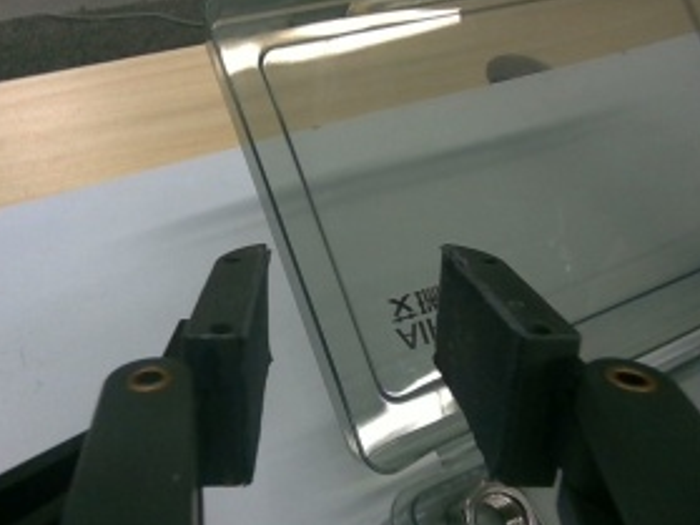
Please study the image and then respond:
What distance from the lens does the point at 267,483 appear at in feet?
0.522

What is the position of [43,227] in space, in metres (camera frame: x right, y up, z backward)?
(-0.112, 0.013, -0.190)

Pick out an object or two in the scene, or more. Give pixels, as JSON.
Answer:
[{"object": "raised clear lid", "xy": [533, 187]}]

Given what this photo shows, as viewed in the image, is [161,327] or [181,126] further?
[181,126]

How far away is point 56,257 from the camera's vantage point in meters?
0.185

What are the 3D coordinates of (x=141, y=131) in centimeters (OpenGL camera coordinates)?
(-10.0, 6.2, -25.1)

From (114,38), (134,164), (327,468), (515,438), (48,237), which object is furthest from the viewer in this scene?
(114,38)

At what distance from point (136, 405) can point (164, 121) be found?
0.724 feet

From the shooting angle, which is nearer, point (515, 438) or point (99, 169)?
point (515, 438)

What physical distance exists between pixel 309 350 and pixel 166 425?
0.125m

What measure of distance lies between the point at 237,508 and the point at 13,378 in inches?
3.12

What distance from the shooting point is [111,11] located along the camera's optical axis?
4.311ft

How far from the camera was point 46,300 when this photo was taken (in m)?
0.175

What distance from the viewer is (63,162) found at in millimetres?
233

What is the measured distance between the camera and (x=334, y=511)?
0.159 m

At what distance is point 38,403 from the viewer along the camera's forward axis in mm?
157

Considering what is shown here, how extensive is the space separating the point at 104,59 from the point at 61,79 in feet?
3.639

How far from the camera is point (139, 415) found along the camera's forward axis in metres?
0.063
